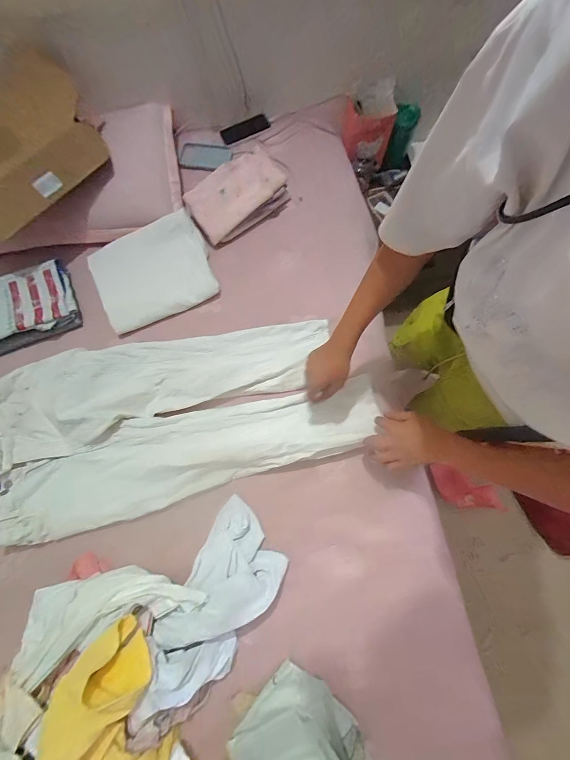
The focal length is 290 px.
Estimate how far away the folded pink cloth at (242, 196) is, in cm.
76.9
